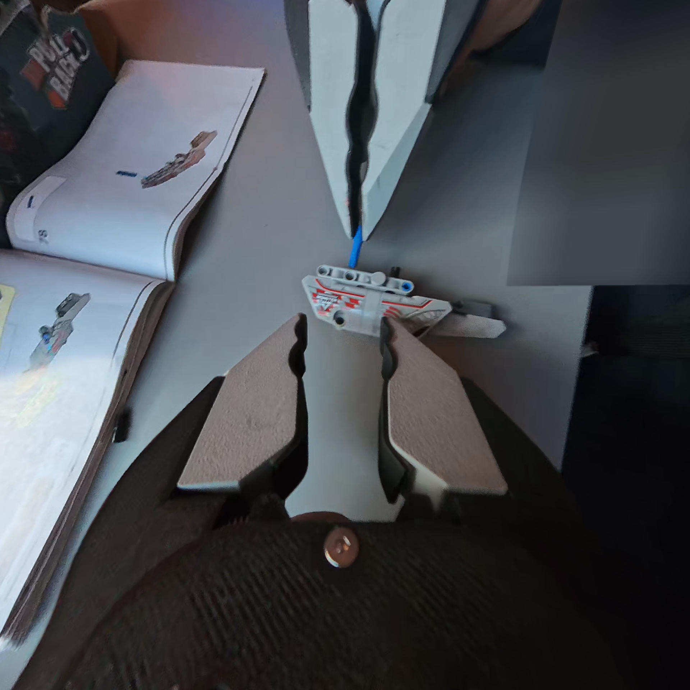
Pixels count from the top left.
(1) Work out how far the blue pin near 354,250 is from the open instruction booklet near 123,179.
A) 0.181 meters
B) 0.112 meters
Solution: A) 0.181 meters
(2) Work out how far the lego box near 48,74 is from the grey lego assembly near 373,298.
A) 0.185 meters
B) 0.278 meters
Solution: B) 0.278 meters
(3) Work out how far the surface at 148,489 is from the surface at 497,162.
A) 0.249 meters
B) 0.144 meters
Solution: A) 0.249 meters
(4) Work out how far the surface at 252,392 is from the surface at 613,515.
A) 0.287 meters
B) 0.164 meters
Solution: B) 0.164 meters
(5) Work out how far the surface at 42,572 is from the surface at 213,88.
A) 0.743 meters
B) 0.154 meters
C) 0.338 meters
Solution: C) 0.338 meters
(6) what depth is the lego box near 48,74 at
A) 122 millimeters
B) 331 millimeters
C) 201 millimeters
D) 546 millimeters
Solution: C) 201 millimeters
